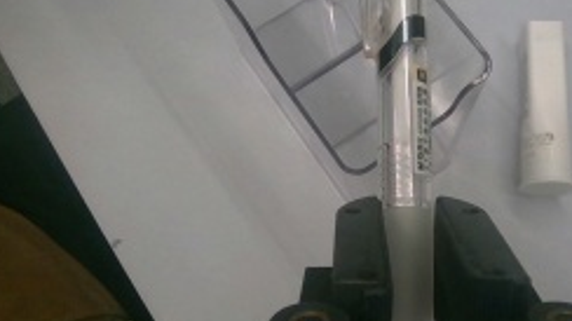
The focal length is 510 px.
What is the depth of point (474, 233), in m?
0.09
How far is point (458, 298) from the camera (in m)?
0.08
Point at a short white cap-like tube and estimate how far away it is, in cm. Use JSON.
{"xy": [547, 153], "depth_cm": 24.1}
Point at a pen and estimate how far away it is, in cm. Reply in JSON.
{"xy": [397, 172], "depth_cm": 10.2}
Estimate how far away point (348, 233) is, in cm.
9.3
